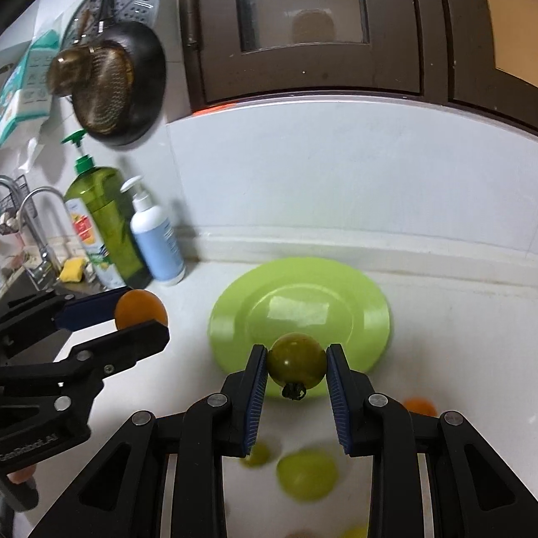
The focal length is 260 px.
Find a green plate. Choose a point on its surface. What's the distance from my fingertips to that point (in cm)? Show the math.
Where the fingertips would meet: at (298, 353), depth: about 12.9 cm
Green plate: at (335, 304), depth: about 33.6 cm
Forward = object depth - fingertip depth = 33.6 - 12.9 = 20.7 cm
Right of the fingertips: about 5.0 cm
Down from the fingertips: about -0.7 cm
Straight-line distance = sqrt(forward^2 + right^2 + down^2) = sqrt(20.7^2 + 5.0^2 + (-0.7)^2) = 21.3 cm
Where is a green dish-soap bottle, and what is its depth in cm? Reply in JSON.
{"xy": [101, 229], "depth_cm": 30.3}
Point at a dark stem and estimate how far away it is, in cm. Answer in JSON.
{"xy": [293, 391], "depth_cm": 10.8}
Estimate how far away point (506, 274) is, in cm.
32.8
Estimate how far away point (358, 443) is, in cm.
6.3
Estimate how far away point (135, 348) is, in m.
0.10
